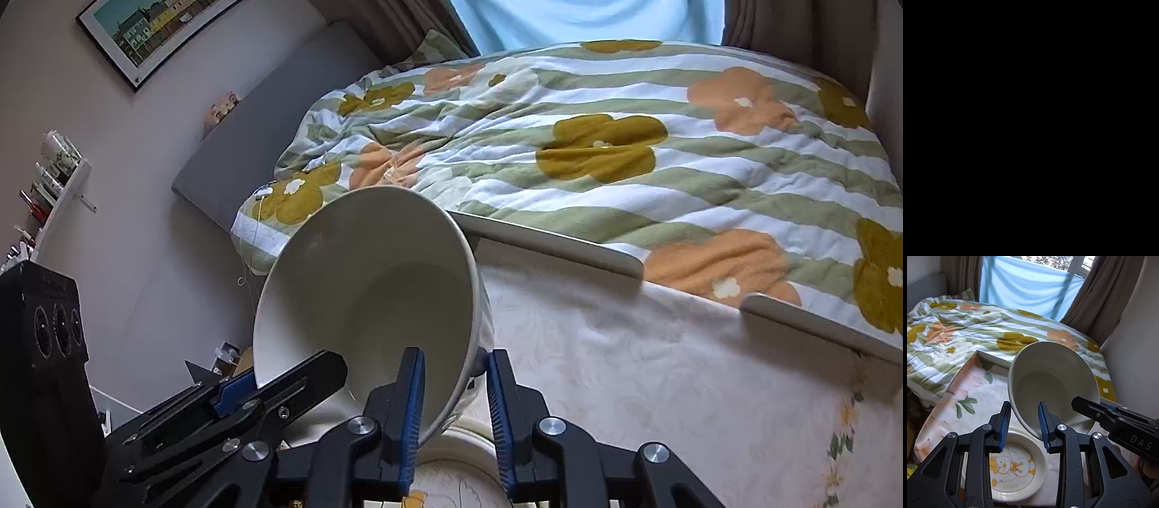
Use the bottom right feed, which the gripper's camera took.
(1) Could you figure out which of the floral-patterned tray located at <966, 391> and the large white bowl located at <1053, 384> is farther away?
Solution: the floral-patterned tray
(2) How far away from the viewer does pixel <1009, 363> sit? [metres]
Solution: 0.383 metres
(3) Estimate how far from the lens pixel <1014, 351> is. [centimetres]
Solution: 71.5 centimetres
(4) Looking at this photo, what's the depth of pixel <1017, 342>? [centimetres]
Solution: 76.6 centimetres
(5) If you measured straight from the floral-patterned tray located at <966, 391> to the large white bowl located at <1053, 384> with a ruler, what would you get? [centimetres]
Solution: 26.7 centimetres
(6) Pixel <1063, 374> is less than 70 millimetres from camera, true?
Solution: no
